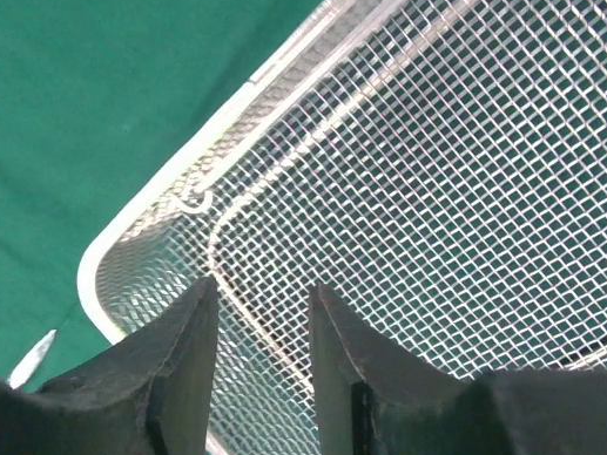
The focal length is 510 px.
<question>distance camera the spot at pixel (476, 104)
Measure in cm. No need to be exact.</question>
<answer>22 cm.</answer>
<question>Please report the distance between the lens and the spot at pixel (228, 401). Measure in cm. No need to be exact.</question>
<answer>27 cm.</answer>
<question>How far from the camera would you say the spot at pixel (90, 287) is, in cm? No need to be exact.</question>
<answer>21 cm.</answer>
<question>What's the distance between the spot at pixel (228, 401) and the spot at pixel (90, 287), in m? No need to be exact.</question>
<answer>0.10 m.</answer>
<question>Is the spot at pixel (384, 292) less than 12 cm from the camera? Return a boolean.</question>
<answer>False</answer>
